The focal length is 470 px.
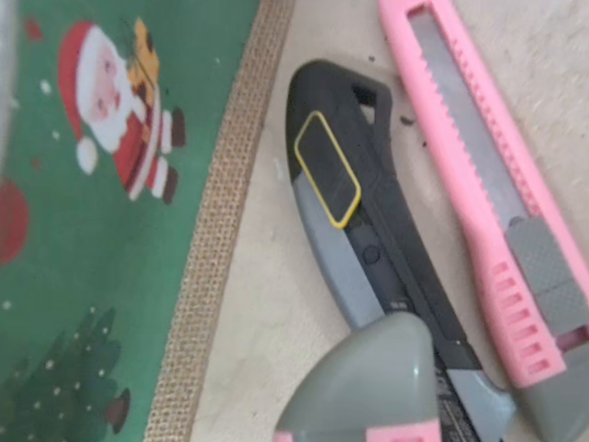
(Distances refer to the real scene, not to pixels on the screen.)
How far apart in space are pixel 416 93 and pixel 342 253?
2.39 inches

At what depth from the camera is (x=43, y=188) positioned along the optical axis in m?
0.110

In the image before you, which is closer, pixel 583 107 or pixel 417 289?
pixel 417 289

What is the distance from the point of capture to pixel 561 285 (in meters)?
0.132

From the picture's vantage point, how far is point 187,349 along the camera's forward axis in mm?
160

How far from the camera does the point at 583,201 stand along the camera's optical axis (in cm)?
15.2

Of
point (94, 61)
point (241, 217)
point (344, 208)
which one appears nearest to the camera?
point (94, 61)

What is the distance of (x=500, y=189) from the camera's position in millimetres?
148

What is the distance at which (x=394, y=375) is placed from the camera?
87 millimetres

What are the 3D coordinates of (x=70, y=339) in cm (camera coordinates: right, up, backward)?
(-5.7, -2.9, -12.6)

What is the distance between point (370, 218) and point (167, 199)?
0.228ft

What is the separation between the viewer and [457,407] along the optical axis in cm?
13.0

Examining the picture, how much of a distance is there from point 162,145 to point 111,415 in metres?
0.082

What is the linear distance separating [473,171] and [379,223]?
3.6 centimetres

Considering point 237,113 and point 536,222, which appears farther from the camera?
point 237,113

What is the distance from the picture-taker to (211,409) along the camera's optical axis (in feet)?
0.516

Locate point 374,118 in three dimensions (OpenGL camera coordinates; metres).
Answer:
(0.027, 0.031, -0.156)

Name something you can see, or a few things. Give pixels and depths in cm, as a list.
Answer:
- black knife [373, 243]: 14.5 cm
- pink art knife [363, 401]: 8.6 cm
